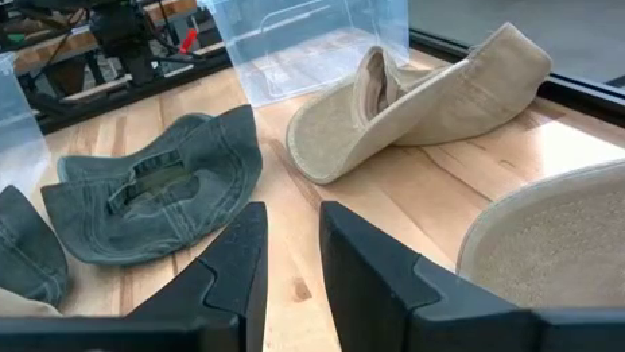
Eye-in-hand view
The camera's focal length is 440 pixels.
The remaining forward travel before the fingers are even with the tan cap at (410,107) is 8.9 inches.
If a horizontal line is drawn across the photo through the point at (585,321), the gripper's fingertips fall above it.
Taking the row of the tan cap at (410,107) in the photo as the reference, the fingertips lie below it.
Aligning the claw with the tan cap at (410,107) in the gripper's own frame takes 4.1 inches to the right and 1.1 inches down.
